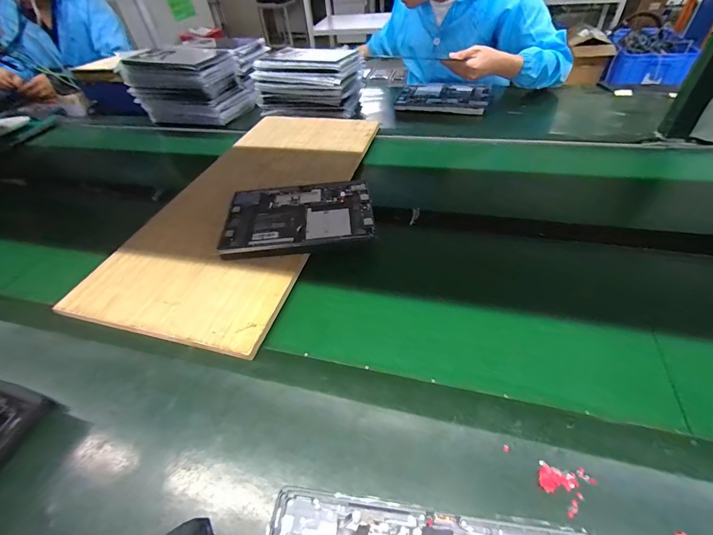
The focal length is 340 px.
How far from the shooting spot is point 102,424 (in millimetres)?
421

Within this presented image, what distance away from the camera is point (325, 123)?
0.917 meters

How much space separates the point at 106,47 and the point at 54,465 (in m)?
1.701

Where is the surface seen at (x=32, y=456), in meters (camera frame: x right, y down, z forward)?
(-0.382, 0.223, 0.402)

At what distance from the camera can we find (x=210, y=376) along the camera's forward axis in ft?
1.435

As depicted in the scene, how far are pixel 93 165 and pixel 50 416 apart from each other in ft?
2.208

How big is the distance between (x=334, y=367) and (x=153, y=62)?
38.02 inches

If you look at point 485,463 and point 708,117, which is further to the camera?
point 708,117

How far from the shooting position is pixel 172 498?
14.20 inches

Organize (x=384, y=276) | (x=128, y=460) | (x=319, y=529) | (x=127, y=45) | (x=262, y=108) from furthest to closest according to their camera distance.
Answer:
(x=127, y=45), (x=262, y=108), (x=384, y=276), (x=128, y=460), (x=319, y=529)

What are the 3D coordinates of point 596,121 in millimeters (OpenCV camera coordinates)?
(708, -431, 1004)

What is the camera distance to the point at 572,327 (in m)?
0.464

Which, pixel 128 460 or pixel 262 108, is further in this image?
pixel 262 108

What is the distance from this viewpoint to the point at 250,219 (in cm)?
58.5

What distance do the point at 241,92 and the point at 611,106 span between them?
108.4 centimetres

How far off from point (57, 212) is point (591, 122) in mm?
1542

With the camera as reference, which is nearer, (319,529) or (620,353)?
(319,529)

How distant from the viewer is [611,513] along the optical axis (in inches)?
12.33

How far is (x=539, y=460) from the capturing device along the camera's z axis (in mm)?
344

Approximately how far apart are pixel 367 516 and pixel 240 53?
45.55 inches

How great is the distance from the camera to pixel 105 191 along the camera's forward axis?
93.7cm

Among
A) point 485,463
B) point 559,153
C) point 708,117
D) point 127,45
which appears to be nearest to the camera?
point 485,463

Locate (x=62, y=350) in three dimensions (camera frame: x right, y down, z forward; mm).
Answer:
(-422, 119, 489)
